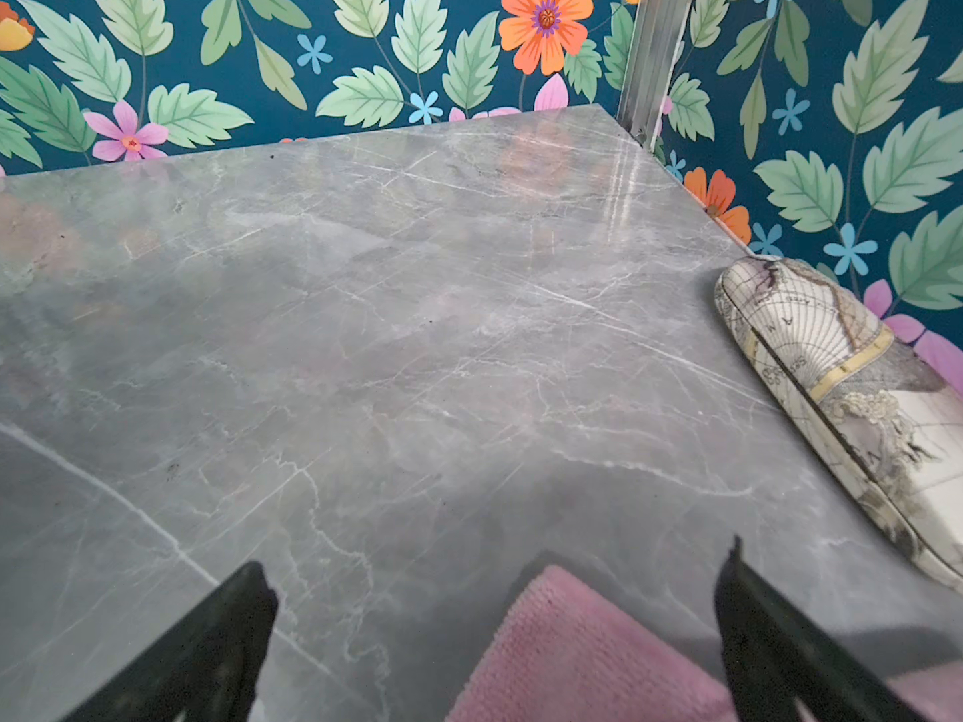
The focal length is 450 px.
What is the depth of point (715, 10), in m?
0.356
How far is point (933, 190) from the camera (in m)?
0.246
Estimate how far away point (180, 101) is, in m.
0.372
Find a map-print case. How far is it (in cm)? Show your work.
Pixel: (899, 439)
Endpoints: (840, 483), (947, 383)
Apparent size = √((947 - 840)² + (483 - 383)²) = 146 px
True size ≈ 5.6 cm
Distance from the camera = focal length × true size / apparent size = 450 × 5.6 / 146 = 17.3 cm
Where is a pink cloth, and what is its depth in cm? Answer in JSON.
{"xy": [581, 661], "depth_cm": 15.0}
